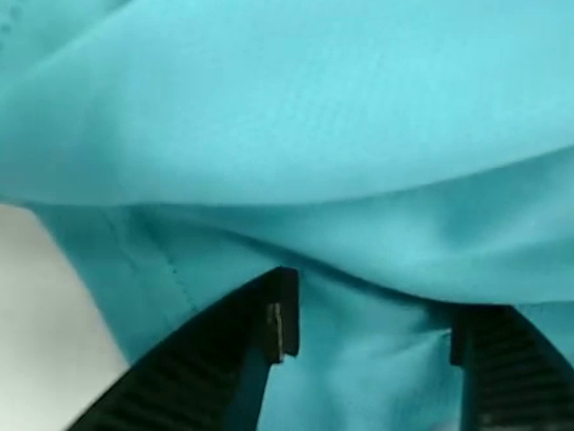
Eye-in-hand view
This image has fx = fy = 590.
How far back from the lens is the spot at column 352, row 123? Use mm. 86 millimeters.
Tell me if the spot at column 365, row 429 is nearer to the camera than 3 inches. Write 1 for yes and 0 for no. 0
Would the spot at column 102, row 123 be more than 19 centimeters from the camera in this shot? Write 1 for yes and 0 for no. 0
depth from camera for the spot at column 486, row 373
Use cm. 9.5 centimeters.
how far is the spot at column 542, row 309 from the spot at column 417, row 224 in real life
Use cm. 3.7 centimeters.
